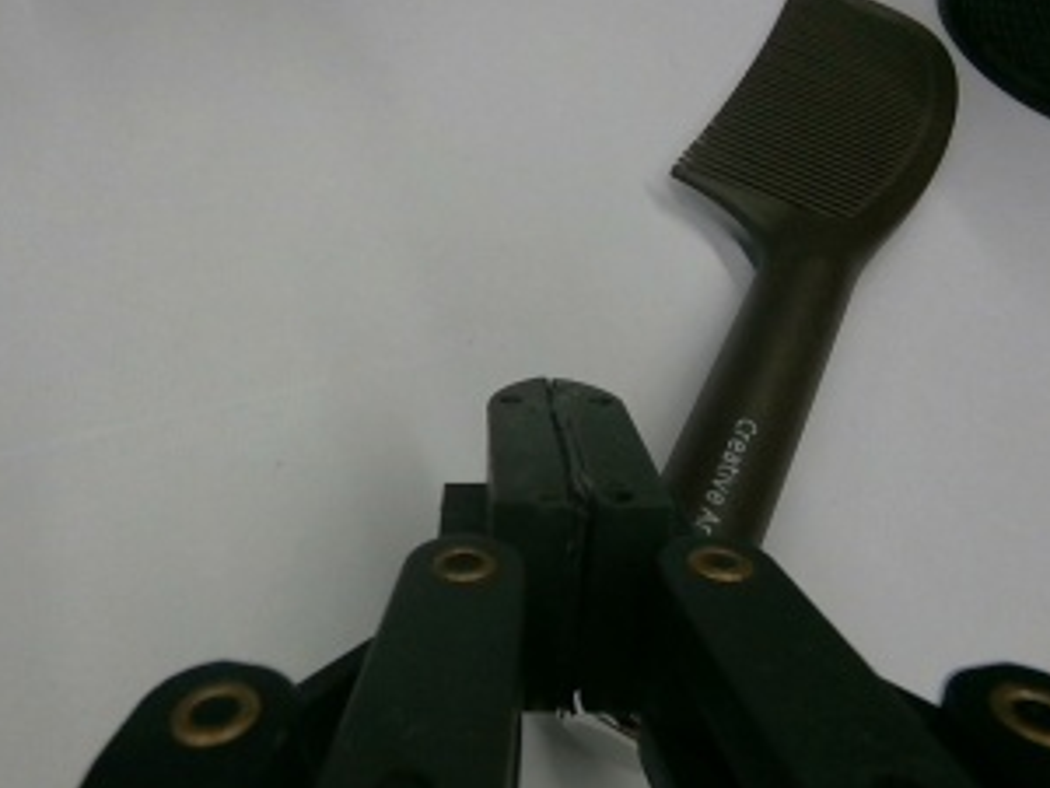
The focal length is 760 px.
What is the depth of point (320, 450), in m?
0.134
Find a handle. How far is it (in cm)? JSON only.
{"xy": [747, 422], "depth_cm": 12.8}
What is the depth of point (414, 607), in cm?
6.4
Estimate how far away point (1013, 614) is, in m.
0.136
